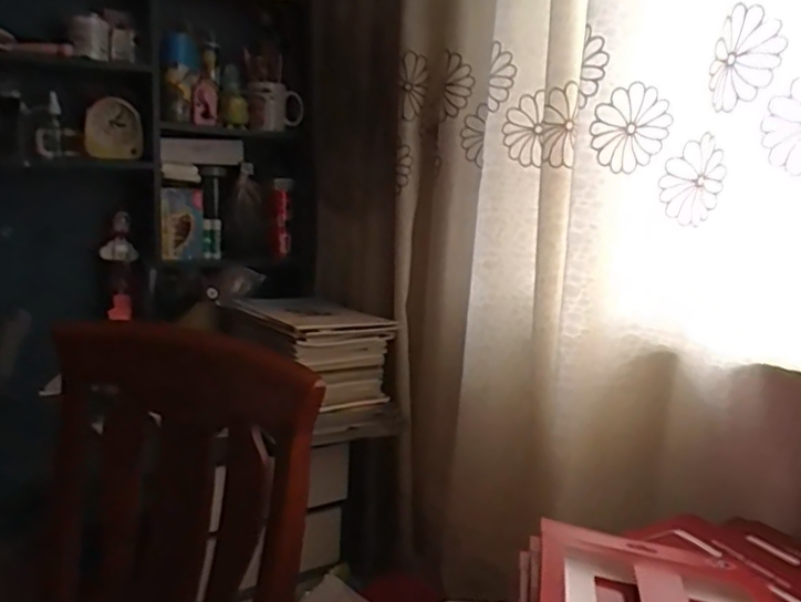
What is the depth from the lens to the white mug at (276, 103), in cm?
140.1
